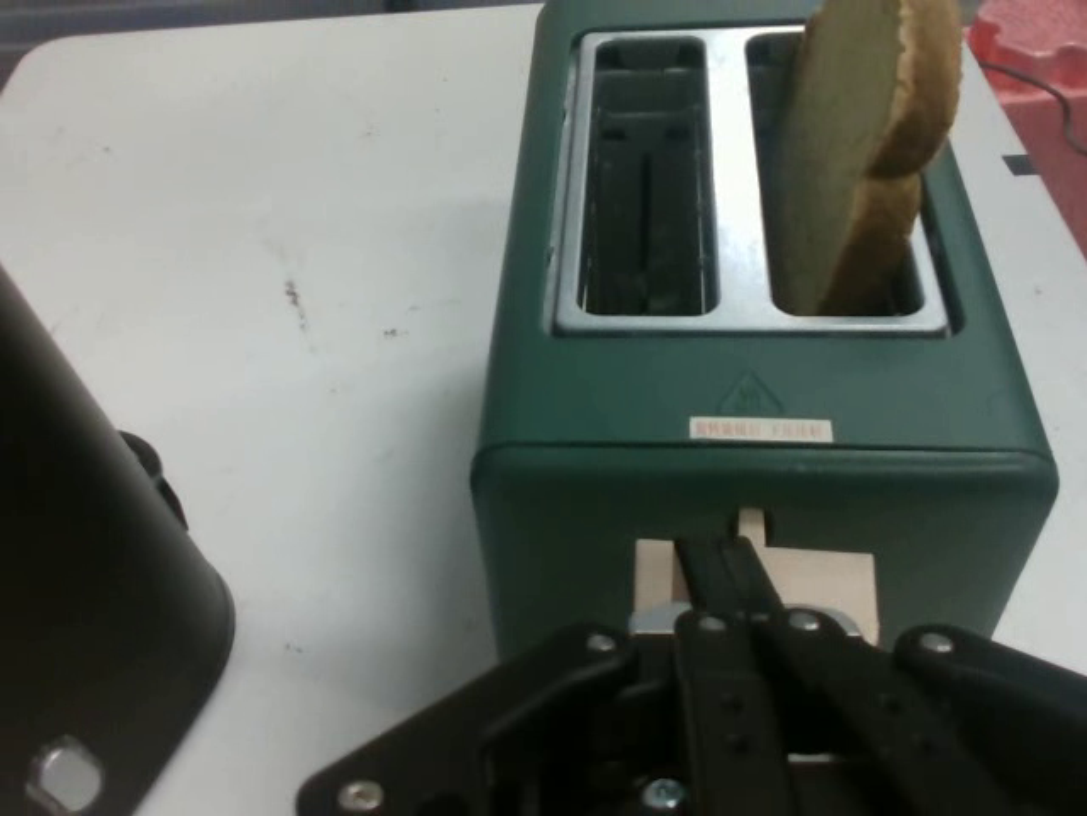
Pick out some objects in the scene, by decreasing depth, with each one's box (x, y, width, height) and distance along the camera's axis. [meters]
- bread slice: [768, 0, 193, 314]; 0.255 m
- green toaster: [472, 0, 586, 656]; 0.235 m

